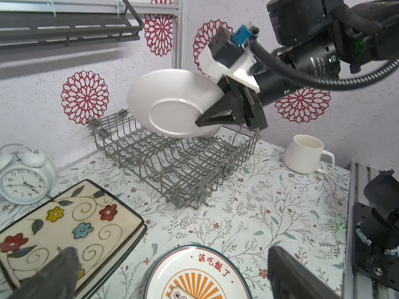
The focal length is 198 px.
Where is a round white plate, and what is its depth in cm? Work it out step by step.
Pixel: (169, 103)
Endpoints: (127, 98), (210, 106)
Size in pixels = √((210 − 127)² + (106 − 98)²) = 83 px
Actual size ≈ 13.8 cm
Depth = focal length × actual size / size in pixels = 198 × 13.8 / 83 = 32.9 cm
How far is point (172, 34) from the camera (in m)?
0.891
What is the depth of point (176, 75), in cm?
29.9
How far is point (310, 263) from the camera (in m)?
0.397
